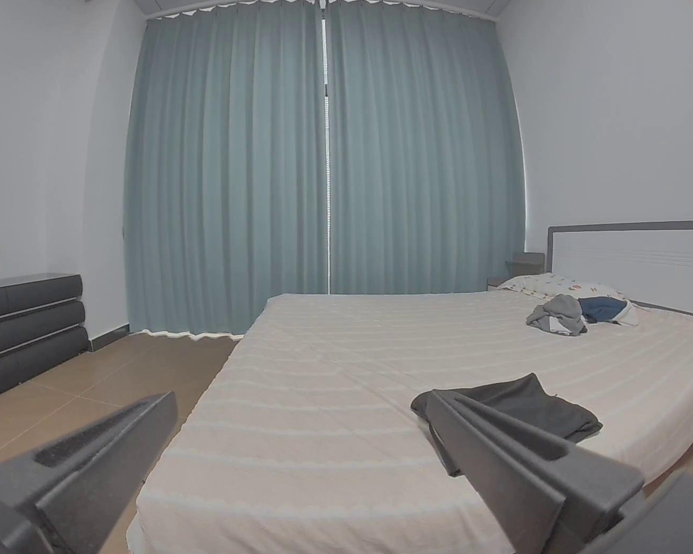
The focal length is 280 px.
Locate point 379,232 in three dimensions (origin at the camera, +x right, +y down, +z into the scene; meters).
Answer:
(0.242, -0.319, 2.001)

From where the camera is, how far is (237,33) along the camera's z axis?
1.66 metres

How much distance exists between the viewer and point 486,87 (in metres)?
1.98

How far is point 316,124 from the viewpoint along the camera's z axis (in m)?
1.84

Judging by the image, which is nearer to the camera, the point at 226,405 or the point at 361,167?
the point at 226,405

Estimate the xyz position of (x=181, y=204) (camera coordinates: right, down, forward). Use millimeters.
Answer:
(-1224, -539, 1785)

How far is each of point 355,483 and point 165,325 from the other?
2.12m

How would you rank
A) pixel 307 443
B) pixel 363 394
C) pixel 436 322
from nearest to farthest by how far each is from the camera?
1. pixel 307 443
2. pixel 363 394
3. pixel 436 322

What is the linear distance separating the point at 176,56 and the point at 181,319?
7.340 feet

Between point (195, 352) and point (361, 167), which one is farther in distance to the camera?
point (361, 167)

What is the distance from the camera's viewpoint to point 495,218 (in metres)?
2.13

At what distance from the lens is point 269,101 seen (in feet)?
5.83

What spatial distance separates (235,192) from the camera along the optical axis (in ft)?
5.96

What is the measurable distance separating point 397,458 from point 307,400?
0.715 ft

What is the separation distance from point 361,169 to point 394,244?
59.4 centimetres

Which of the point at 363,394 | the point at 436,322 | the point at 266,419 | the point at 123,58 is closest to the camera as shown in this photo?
the point at 266,419

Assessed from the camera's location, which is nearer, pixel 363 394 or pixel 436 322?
pixel 363 394

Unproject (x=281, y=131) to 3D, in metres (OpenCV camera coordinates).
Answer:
(-0.452, -1.062, 1.816)

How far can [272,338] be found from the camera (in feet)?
2.83

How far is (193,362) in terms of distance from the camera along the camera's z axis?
147.9 centimetres

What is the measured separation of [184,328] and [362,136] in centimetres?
200.3

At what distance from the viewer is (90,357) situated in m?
1.28

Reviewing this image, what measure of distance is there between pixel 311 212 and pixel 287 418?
163.6cm
